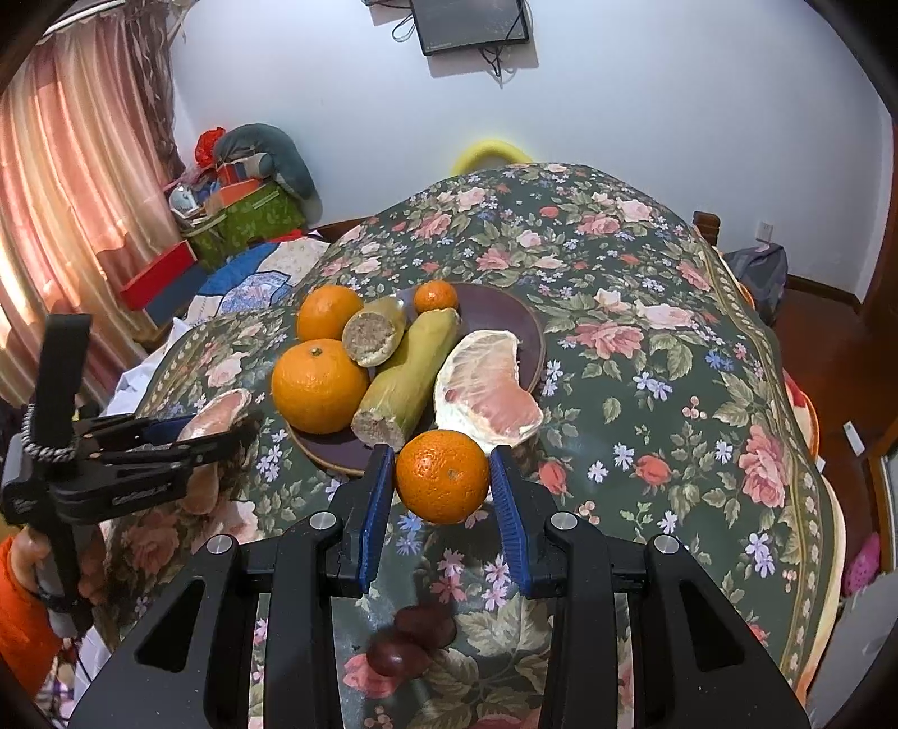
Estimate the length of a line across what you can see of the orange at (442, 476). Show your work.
True size ~ 3.3 cm
Edges: (442, 429), (442, 524)
Apparent size = 524 - 429 = 95 px
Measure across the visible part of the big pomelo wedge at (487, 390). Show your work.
True size ~ 4.8 cm
Edges: (434, 409), (518, 380)
Apparent size = sqrt((518 - 434)**2 + (409 - 380)**2) = 89 px
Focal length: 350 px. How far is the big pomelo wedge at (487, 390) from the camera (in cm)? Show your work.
Distance from the camera = focal length * true size / apparent size = 350 * 4.8 / 89 = 18.9 cm
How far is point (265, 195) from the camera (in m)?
1.335
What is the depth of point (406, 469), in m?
0.113
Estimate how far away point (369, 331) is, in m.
0.202
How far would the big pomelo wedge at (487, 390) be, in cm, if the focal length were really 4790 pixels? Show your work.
Distance from the camera = focal length * true size / apparent size = 4790 * 4.8 / 89 = 258.3 cm
